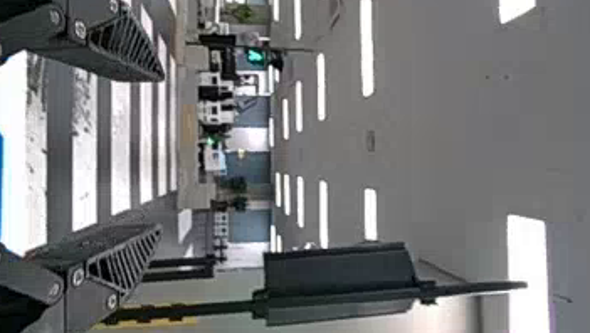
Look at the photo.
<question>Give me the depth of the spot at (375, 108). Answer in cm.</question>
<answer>427.3 cm.</answer>
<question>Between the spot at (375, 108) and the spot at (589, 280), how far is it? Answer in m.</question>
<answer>2.811 m.</answer>
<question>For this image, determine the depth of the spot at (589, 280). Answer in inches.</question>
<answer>70.3 in.</answer>
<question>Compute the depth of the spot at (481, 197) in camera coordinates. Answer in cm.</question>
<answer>252.1 cm.</answer>
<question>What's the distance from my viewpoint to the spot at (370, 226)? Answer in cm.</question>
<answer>447.2 cm.</answer>
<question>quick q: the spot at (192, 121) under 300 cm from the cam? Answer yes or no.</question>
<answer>No.</answer>
